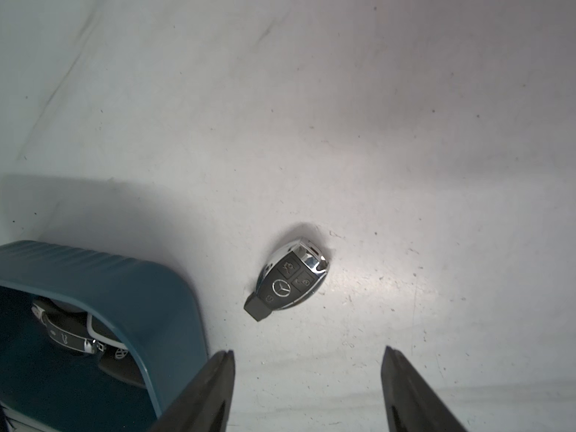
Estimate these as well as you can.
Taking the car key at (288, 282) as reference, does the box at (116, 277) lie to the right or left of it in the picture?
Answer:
Left.
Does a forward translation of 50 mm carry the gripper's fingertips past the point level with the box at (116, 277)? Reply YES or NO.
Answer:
NO.
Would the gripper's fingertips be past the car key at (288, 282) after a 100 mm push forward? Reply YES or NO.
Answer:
YES.
